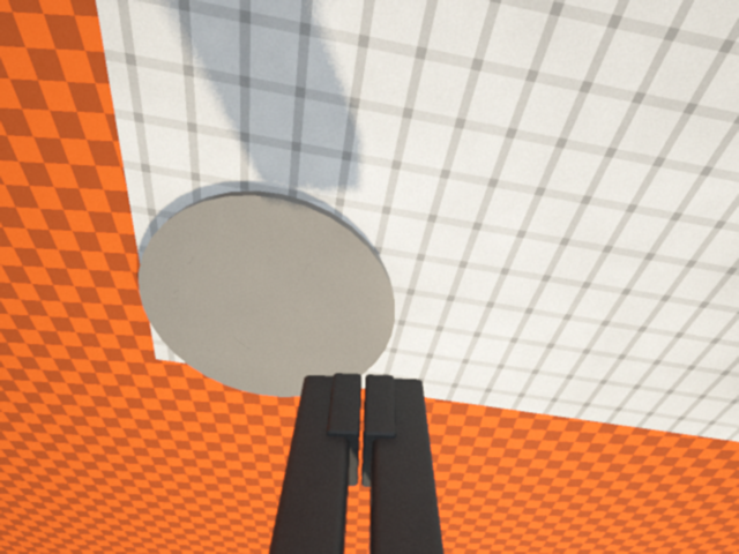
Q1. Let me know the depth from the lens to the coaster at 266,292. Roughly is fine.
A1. about 6 inches

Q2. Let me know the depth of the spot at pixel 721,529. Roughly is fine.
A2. about 10 inches

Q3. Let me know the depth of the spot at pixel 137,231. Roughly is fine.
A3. about 6 inches

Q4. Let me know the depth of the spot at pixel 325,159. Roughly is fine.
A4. about 5 inches

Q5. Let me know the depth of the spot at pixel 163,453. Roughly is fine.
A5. about 9 inches

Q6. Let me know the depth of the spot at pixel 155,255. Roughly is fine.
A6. about 6 inches

